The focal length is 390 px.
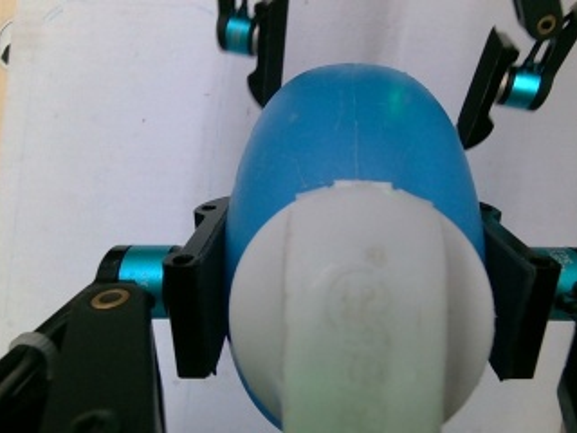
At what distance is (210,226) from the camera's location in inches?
3.56

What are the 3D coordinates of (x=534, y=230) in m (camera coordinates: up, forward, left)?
(-0.010, 0.293, -0.192)

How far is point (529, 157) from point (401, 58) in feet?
0.418

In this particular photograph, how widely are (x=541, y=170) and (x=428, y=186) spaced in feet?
0.926

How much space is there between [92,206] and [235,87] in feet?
0.535

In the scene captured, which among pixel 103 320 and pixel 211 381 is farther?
pixel 211 381

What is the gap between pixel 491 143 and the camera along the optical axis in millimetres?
299

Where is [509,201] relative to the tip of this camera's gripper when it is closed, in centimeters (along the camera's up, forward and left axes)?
(2.0, 18.4, -15.7)

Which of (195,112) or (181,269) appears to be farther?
(195,112)

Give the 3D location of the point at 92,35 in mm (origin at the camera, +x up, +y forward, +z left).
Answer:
(161, 355, 173)

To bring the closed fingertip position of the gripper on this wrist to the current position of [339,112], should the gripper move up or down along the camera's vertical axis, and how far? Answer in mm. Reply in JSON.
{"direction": "up", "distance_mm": 27}

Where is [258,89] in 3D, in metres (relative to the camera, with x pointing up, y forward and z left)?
(0.052, 0.161, 0.012)

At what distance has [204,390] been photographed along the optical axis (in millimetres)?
332

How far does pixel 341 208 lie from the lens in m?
0.059

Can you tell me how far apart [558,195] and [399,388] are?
31.2 cm

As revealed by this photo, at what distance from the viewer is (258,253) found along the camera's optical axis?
6.3 centimetres

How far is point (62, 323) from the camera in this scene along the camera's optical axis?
0.237 ft

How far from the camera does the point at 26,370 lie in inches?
2.52

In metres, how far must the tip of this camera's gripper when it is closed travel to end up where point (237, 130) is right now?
0.240

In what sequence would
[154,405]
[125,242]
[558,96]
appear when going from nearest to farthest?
[154,405], [558,96], [125,242]

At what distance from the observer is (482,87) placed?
0.144 meters

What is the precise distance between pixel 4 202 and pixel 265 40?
1.098 feet

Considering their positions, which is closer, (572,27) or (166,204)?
(572,27)

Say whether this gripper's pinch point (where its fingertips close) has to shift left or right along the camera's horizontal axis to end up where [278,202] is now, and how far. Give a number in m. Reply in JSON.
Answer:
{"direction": "left", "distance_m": 0.017}

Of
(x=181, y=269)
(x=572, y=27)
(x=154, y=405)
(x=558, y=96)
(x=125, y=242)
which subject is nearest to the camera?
(x=154, y=405)

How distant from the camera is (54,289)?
0.357 metres
